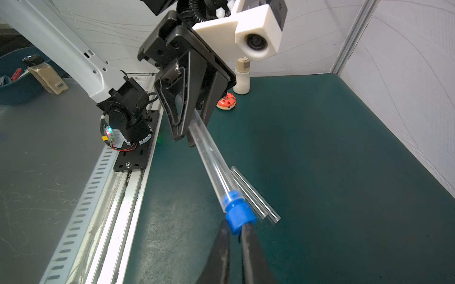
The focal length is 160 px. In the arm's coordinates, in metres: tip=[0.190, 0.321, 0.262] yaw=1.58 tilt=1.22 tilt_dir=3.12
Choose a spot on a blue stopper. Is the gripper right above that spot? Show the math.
Blue stopper: pixel (237, 215)
Where the gripper would land: (234, 229)
Offset right in the picture: about 0.001 m
Offset up in the picture: about 0.004 m
Picture right, in the arm's axes = (cos(yaw), sin(yaw)) = (cos(1.58), sin(1.58)) = (-0.009, 1.000)
Picture up, in the arm's axes = (-sin(yaw), cos(yaw)) = (-1.000, -0.009)
Move = offset right * picture right + offset up * picture up = 0.001 * (-0.009, 1.000) + 0.004 * (-1.000, -0.009) = (-0.004, 0.001) m
Target = tip + move = (0.190, 0.321) + (-0.004, 0.001) = (0.186, 0.322) m
Length of the move = sqrt((-0.004)^2 + 0.001^2) = 0.004 m
Lined up (within 0.02 m)? 0.004 < 0.02, so yes
